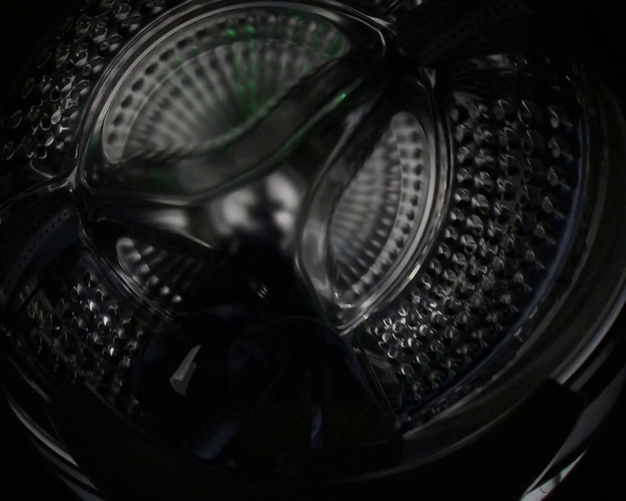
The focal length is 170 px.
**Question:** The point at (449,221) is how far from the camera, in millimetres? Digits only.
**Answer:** 205

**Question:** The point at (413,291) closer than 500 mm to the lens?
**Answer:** yes

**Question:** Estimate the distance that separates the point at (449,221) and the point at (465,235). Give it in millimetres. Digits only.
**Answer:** 33

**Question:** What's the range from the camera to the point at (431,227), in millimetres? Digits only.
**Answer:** 231

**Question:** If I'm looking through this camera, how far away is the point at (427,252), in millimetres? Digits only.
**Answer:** 239

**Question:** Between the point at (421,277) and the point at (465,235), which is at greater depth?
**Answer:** point at (421,277)

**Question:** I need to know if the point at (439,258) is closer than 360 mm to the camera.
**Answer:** yes

